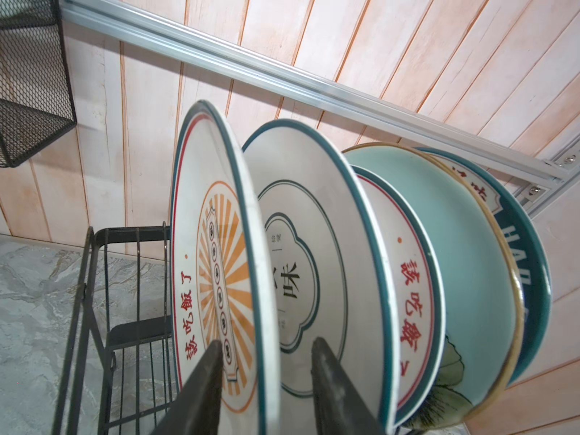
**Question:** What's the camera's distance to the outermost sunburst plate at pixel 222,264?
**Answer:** It's roughly 14.4 centimeters from the lens.

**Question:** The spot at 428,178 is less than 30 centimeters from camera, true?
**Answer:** Yes.

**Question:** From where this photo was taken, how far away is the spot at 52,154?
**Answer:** 34.4 centimeters, roughly.

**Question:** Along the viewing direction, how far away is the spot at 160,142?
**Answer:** 36.1 centimeters or so.

